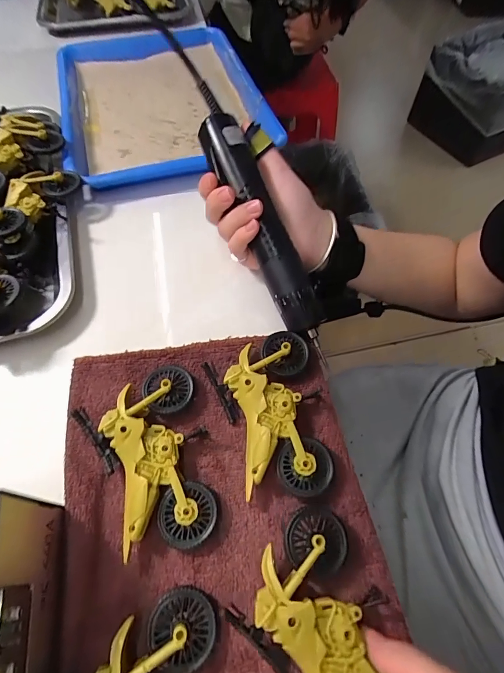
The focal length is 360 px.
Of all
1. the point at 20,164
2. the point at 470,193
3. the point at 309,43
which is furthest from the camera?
the point at 470,193

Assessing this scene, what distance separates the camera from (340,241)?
32.7 centimetres

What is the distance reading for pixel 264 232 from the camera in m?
0.29

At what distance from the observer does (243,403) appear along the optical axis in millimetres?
258

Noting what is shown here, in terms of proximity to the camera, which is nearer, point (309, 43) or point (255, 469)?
point (255, 469)

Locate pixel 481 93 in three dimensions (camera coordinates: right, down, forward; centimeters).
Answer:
(87.0, -92.3, 137.3)

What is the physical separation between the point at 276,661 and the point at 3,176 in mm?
436

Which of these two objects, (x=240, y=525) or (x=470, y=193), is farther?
(x=470, y=193)

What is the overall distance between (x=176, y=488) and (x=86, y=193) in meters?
0.33

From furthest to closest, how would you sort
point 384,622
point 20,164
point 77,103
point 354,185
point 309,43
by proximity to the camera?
1. point 354,185
2. point 309,43
3. point 77,103
4. point 20,164
5. point 384,622

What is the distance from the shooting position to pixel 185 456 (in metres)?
0.25

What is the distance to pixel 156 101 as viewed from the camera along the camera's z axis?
18.89 inches

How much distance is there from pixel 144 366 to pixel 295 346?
120 millimetres

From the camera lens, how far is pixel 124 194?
0.40 meters

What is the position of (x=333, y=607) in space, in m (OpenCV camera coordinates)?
(0.045, 0.149, 0.199)

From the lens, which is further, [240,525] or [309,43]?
[309,43]

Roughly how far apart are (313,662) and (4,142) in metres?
0.49

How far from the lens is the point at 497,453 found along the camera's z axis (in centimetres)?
36.4

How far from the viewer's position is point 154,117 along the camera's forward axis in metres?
0.47

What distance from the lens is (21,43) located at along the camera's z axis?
0.63m

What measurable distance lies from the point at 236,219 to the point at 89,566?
0.851ft

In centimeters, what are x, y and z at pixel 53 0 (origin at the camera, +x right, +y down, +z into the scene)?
(-34.3, -58.0, 62.4)

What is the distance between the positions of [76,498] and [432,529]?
1.066ft
